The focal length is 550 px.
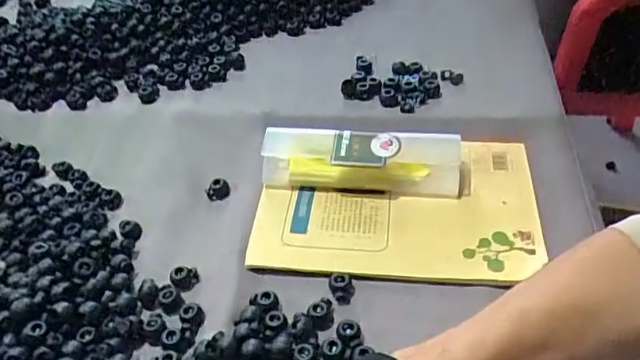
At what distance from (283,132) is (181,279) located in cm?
13.9

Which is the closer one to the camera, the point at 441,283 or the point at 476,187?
the point at 441,283

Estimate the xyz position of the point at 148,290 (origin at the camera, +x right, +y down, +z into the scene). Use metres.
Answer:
(-0.118, 0.076, 0.374)

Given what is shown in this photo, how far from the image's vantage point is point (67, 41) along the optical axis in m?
0.57

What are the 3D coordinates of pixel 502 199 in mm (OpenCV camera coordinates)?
(139, 15, 415)

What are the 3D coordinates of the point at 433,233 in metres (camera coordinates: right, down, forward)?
(0.082, 0.039, 0.397)

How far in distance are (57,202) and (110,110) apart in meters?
0.12

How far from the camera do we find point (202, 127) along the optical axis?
0.50 meters

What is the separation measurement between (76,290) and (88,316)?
2.2cm

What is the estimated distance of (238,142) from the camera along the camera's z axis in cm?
49.0

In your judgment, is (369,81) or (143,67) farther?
(143,67)

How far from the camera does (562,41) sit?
754mm

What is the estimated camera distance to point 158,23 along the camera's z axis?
0.61 meters

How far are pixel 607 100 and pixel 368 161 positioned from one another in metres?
0.61

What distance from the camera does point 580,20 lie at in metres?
0.73

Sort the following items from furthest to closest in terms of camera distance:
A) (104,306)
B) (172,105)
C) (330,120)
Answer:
1. (172,105)
2. (330,120)
3. (104,306)

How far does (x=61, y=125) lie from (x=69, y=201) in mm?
110

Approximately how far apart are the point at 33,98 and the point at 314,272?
0.35 meters

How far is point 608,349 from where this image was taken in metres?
0.29

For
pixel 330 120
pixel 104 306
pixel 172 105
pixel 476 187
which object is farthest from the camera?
pixel 172 105

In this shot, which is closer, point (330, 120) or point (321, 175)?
point (321, 175)

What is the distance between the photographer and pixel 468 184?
0.42m

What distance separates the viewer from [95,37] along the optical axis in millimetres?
581
